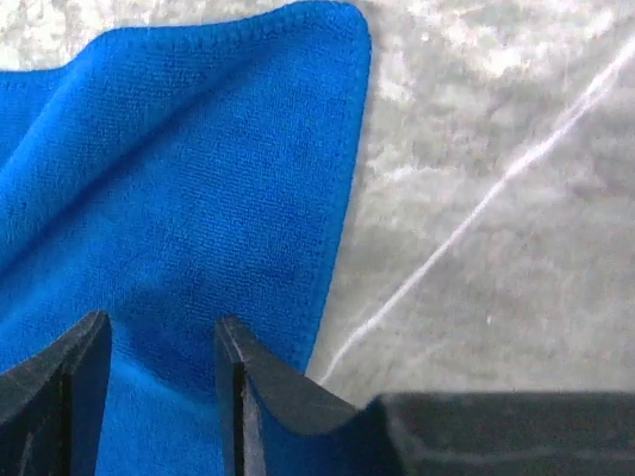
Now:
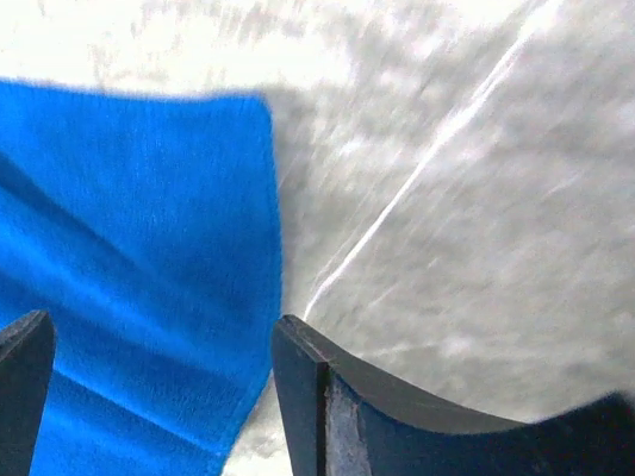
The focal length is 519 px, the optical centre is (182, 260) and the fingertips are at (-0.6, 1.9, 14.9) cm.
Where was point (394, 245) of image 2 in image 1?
[446, 293]
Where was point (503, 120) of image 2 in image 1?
[594, 155]
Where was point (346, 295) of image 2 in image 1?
[382, 347]
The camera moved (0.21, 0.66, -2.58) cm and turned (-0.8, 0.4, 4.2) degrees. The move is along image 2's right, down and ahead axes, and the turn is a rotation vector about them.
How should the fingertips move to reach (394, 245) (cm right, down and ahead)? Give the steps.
Match in image 1: (446, 293)
Lens distortion: small
With the camera's turn undone = (446, 293) rotated by (0.8, -0.4, -4.2) degrees = (443, 266)
Parallax in x = 443 - 394 = 49 px
Pixels from centre = 443 - 182 = 261 px
Depth = (focal length * move right - pixels from centre * move ahead) / parallax = (519 * 0.21 - 261 * (-2.58)) / 49 = (108.99 - (-673.38)) / 49 = 782.37 / 49 = 16.0 cm
Right of the camera = (x - centre x) * depth / focal length = (394 - 182) * 16.0 / 519 = 6.5 cm
Down from the camera = (y - centre y) * depth / focal length = (245 - 260) * 16.0 / 519 = -0.5 cm
Offset = (right, down, depth) - fingertips = (6.5, -0.5, 16.0) - (-0.6, 1.9, 14.9) = (7.1, -2.4, 1.1) cm
Would closing now pinch that exact spot? no
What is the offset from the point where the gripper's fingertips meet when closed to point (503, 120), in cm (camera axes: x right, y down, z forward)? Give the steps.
Match in image 1: (594, 155)
Lens distortion: small
With the camera's turn undone = (594, 155) rotated by (0.8, -0.4, -4.2) degrees = (580, 118)
Parallax in x = 580 - 503 = 77 px
Pixels from centre = 580 - 182 = 398 px
Depth = (focal length * move right - pixels from centre * move ahead) / parallax = (519 * 0.21 - 398 * (-2.58)) / 77 = (108.99 - (-1026.84)) / 77 = 1135.83 / 77 = 14.8 cm
Right of the camera = (x - centre x) * depth / focal length = (503 - 182) * 14.8 / 519 = 9.2 cm
Down from the camera = (y - centre y) * depth / focal length = (120 - 260) * 14.8 / 519 = -4.0 cm
Offset = (right, down, depth) - fingertips = (9.2, -4.0, 14.8) - (-0.6, 1.9, 14.9) = (9.8, -5.9, -0.1) cm
Would closing now pinch that exact spot? no
